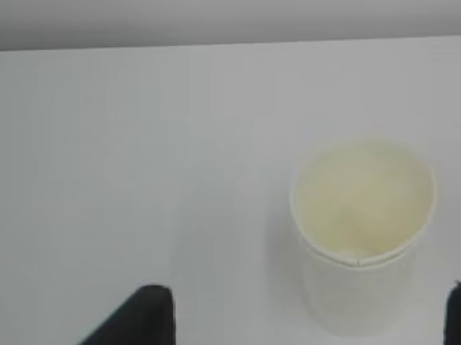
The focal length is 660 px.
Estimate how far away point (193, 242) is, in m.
0.396
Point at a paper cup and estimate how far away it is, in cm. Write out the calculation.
Position in the image: (365, 195)
Edge pixels: (363, 142), (363, 334)
Apparent size = 334 - 142 = 192 px
Physical size ~ 9.9 cm
Distance = focal length * physical size / apparent size = 660 * 9.9 / 192 = 34.0 cm
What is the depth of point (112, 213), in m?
0.412
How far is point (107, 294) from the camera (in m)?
0.372
